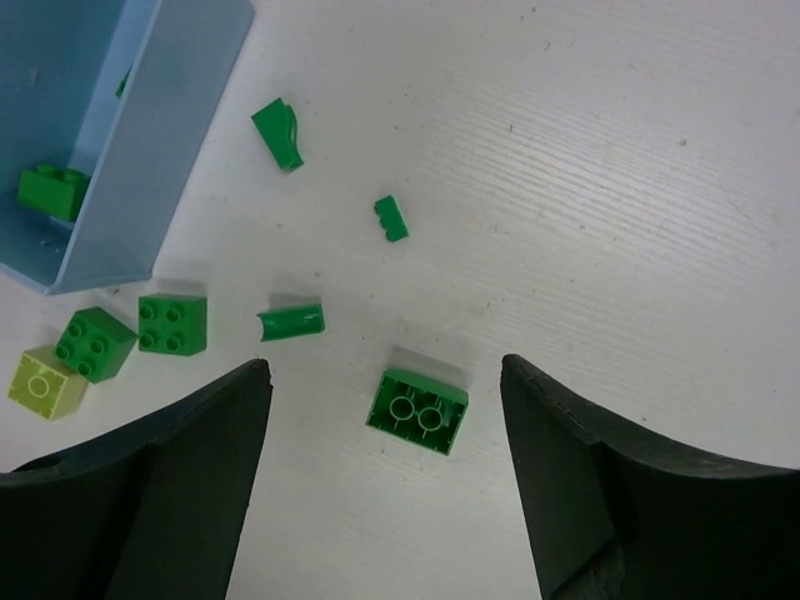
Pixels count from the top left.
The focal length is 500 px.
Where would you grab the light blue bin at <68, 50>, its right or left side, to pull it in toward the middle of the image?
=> right
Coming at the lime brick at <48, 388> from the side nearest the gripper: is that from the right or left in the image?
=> right
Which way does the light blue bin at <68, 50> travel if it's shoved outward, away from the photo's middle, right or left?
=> left
